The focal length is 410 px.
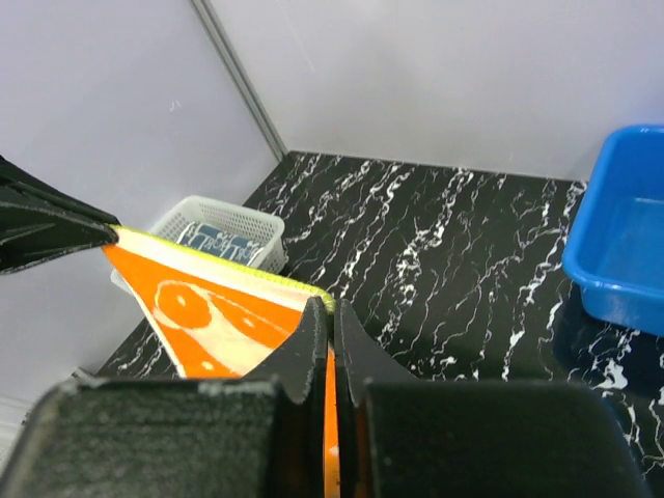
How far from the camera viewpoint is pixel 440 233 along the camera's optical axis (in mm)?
764

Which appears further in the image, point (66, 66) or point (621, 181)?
point (66, 66)

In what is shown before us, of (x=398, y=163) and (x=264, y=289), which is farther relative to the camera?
(x=398, y=163)

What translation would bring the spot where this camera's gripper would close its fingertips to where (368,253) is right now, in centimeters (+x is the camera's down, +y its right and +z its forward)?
(-1.9, 6.5, 64.3)

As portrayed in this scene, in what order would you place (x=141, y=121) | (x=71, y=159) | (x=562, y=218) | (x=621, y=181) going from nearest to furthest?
(x=621, y=181) → (x=562, y=218) → (x=71, y=159) → (x=141, y=121)

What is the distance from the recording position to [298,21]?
2.588 feet

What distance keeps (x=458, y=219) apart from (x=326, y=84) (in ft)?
1.346

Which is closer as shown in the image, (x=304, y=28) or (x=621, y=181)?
(x=621, y=181)

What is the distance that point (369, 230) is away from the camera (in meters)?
0.832

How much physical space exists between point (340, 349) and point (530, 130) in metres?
0.739

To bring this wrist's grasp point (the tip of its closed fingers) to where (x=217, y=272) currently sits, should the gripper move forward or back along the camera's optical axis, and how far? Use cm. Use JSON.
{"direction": "forward", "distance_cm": 5.2}

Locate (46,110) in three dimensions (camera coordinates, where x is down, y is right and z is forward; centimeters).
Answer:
(-25.5, -51.6, 71.5)

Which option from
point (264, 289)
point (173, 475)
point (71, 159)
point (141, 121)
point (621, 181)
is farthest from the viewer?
point (141, 121)

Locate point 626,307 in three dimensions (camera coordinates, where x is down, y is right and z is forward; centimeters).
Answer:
(6.7, 36.1, 50.0)

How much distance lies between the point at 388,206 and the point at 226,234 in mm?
344

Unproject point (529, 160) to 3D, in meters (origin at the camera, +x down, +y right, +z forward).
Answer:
(-0.175, 0.362, 0.756)

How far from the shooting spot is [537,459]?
0.099 feet

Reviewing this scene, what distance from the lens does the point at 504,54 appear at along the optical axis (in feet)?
2.065

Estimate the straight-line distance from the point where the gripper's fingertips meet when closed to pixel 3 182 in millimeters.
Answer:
251

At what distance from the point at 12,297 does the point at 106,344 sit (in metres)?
0.215

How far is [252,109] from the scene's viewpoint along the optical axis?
1.048 m

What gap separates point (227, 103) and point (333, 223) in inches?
16.46

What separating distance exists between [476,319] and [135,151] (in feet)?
2.463

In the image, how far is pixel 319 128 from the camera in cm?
101.0

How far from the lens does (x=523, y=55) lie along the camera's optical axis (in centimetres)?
61.7

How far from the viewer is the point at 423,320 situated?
66.0 centimetres

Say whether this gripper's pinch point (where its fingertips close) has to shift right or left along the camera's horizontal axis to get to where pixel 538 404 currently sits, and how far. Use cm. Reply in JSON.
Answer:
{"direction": "right", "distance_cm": 1.8}
